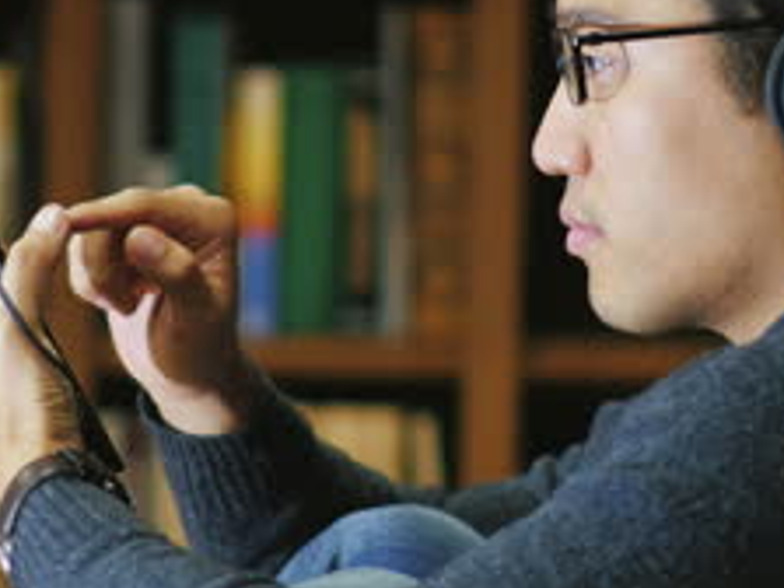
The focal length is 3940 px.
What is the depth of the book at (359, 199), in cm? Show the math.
Endpoints: (362, 67), (354, 330)
True size ≈ 22.4 cm
Size in the image = √((362 - 354)² + (330 - 67)²) = 263 px
Distance = focal length × true size / size in the image = 3940 × 22.4 / 263 = 335.6 cm
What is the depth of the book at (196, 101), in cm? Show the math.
Endpoints: (201, 11), (199, 186)
True size ≈ 14.9 cm
Size in the image = √((201 - 199)² + (186 - 11)²) = 175 px
Distance = focal length × true size / size in the image = 3940 × 14.9 / 175 = 335.5 cm
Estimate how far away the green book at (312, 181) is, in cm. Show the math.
Endpoints: (313, 64), (309, 332)
True size ≈ 22.7 cm
Size in the image = √((313 - 309)² + (332 - 64)²) = 268 px
Distance = focal length × true size / size in the image = 3940 × 22.7 / 268 = 333.7 cm
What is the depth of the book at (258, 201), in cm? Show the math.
Endpoints: (255, 66), (255, 335)
True size ≈ 22.9 cm
Size in the image = 335 - 66 = 269 px
Distance = focal length × true size / size in the image = 3940 × 22.9 / 269 = 335.4 cm
